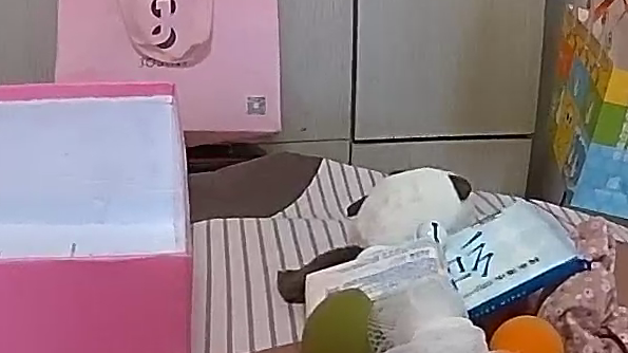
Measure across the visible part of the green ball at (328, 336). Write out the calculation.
Actual size: about 3.5 cm
Opposite edges: (302, 336), (369, 336)
Apparent size = 369 - 302 = 67 px
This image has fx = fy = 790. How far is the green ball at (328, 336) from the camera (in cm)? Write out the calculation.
Depth = focal length * actual size / apparent size = 790 * 3.5 / 67 = 41.3 cm
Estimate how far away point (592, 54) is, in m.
0.908
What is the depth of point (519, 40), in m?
1.243
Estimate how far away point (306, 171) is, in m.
0.740
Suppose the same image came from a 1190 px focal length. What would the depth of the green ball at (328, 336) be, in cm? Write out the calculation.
Depth = focal length * actual size / apparent size = 1190 * 3.5 / 67 = 62.2 cm
